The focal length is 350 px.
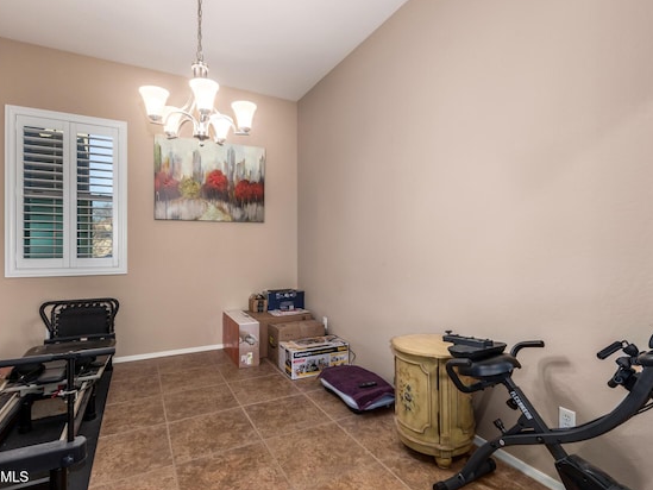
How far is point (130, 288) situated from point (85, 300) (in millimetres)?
429

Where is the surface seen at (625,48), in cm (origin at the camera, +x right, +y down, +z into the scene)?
(132, -87, 155)

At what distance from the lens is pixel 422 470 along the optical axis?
1.98 meters

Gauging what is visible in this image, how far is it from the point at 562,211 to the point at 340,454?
6.17ft

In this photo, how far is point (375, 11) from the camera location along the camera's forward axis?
287 centimetres

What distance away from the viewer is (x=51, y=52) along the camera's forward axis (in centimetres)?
342

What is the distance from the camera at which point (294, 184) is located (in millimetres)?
4671

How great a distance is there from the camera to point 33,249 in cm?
336

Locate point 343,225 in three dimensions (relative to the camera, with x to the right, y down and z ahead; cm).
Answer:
(17, -21, 365)

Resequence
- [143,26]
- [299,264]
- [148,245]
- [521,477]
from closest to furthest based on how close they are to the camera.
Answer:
[521,477]
[143,26]
[148,245]
[299,264]

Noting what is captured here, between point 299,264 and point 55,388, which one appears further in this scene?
point 299,264

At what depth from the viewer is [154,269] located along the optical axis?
12.8 ft

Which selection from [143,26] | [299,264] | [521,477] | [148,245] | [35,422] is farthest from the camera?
[299,264]

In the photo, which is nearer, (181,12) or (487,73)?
(487,73)

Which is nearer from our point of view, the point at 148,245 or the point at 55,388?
the point at 55,388

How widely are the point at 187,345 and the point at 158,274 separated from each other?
0.90 meters

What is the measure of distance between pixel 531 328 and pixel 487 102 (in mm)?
1375

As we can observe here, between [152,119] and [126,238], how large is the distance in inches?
74.2

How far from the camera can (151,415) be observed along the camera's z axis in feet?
8.56

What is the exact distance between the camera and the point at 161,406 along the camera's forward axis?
9.07ft

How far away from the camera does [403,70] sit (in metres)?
2.80

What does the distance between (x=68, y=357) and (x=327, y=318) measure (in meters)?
2.79

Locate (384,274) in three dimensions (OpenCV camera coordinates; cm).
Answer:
(51, 26, 304)
